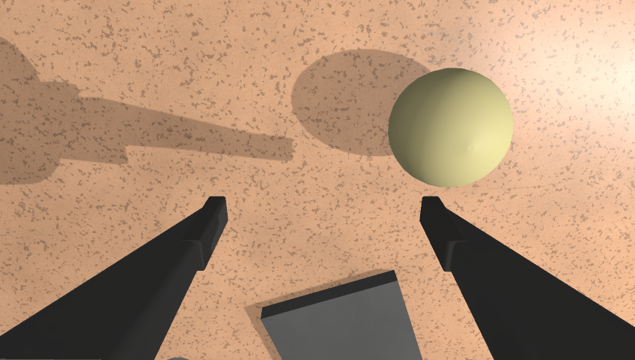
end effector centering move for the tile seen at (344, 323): 0.5 inches to the right, then 3.3 inches down.
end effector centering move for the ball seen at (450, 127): 1.6 inches to the right, then 1.1 inches up.
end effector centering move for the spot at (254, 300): 1.4 inches to the left, then 3.0 inches down.
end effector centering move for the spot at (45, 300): 5.6 inches to the left, then 2.9 inches down.
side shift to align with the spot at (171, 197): 2.7 inches to the left.
